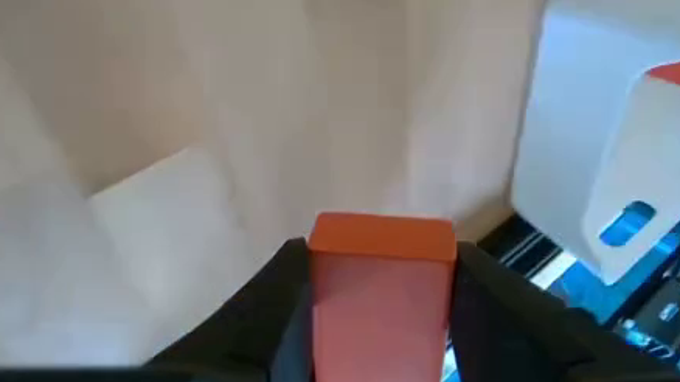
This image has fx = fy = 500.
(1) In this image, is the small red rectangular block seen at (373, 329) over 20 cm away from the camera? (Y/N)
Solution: N.
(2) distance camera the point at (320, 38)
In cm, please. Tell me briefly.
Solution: The point at (320, 38) sits about 17.9 cm away.
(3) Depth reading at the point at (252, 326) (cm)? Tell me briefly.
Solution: The depth is 7.0 cm.
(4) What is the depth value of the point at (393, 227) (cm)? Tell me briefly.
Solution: Depth: 10.5 cm.
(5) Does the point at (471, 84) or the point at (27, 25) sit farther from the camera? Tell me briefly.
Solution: Probably the point at (471, 84).
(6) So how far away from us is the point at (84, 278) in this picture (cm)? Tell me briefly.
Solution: About 16.7 cm from the camera.
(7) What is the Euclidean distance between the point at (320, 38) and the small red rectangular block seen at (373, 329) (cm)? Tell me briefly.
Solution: 11.0 cm or so.
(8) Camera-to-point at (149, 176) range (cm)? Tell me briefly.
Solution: About 16.3 cm.
